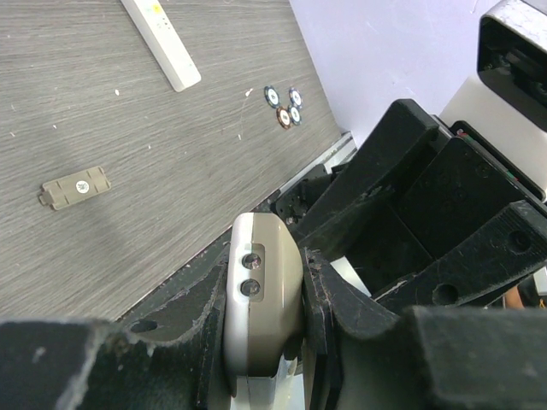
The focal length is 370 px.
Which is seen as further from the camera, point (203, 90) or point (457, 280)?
point (203, 90)

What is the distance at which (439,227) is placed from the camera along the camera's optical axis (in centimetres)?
16.8

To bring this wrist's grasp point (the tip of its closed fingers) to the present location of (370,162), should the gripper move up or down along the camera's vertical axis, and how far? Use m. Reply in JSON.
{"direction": "up", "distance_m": 0.038}

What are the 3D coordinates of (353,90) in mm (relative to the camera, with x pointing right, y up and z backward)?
(176, 253, -807)

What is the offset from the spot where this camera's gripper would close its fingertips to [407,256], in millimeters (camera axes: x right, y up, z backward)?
(67, -7, -34)

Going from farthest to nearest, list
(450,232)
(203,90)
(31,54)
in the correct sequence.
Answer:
(203,90)
(31,54)
(450,232)

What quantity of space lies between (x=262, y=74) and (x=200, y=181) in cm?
26.2

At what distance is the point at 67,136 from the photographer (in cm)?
32.8

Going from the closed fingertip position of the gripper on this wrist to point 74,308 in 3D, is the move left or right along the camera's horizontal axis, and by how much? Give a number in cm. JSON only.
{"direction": "left", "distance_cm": 16.2}

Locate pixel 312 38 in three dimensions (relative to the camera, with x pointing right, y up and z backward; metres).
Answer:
(0.085, 0.363, -0.801)

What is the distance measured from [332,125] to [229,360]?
0.791 metres

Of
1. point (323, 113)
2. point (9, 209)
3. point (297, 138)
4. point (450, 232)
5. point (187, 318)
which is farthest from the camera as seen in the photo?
point (323, 113)

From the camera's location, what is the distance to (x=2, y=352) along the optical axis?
3.2 cm

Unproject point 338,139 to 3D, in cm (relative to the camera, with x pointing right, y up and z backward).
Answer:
(14.3, 14.4, -81.2)

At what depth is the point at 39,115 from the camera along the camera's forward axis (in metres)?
0.314

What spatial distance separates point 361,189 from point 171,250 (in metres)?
0.274

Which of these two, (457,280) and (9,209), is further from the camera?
(9,209)

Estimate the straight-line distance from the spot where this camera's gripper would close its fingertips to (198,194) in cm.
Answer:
30.6

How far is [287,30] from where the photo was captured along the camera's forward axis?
28.64 inches

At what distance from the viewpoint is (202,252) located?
1.410 ft

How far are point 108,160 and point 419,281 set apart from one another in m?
0.310

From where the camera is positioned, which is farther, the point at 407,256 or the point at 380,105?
the point at 380,105

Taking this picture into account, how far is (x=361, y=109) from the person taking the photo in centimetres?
81.7

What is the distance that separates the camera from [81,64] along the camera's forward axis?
1.163 feet

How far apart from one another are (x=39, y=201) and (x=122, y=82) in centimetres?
15.7

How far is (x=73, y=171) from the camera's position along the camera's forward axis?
32.7 cm

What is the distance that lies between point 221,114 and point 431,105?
47.0 cm
